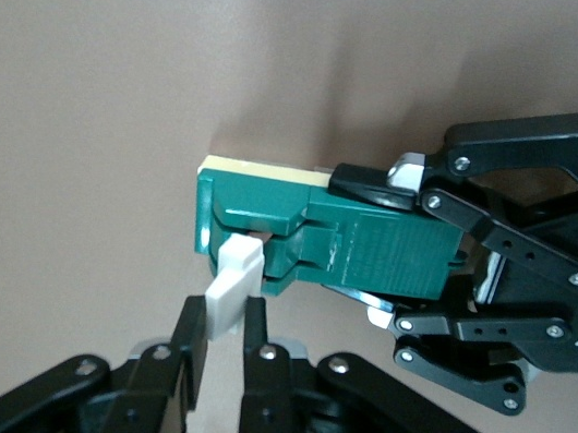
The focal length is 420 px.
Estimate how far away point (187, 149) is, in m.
0.211
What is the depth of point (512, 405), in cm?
18.9
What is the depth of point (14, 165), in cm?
23.3
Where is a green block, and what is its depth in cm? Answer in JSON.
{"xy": [330, 241], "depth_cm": 18.5}
